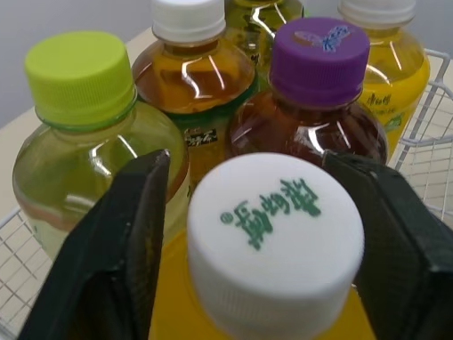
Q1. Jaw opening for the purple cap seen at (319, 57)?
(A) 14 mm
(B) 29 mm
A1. (B)

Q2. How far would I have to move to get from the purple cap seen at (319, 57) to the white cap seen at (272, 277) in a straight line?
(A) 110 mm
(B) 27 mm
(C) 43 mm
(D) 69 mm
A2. (D)

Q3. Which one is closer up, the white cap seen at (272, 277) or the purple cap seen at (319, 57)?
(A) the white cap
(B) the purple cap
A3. (A)

